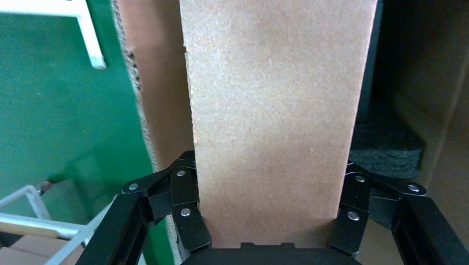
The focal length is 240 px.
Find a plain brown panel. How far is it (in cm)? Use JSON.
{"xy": [270, 121], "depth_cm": 8.5}
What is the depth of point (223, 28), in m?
0.075
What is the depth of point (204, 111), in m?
0.085
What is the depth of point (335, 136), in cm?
8.4
